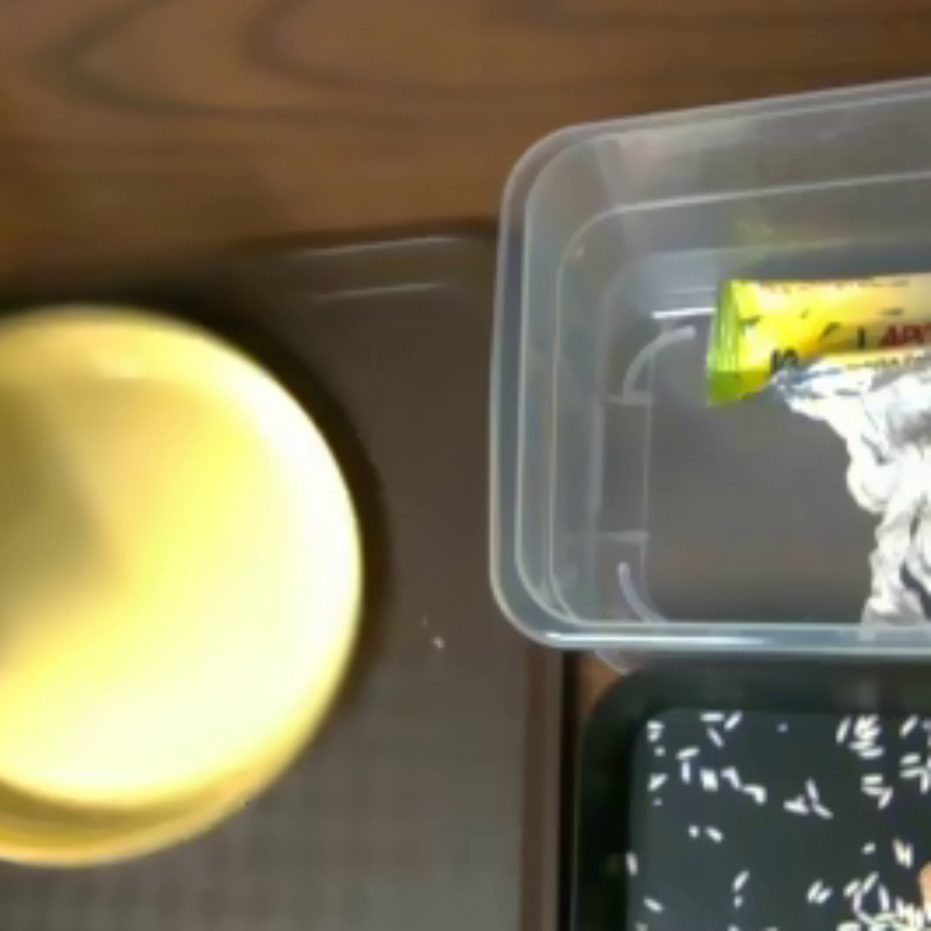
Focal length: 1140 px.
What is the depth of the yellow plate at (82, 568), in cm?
41.6
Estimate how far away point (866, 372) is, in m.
0.322
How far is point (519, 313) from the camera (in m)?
0.283
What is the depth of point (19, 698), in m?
0.426
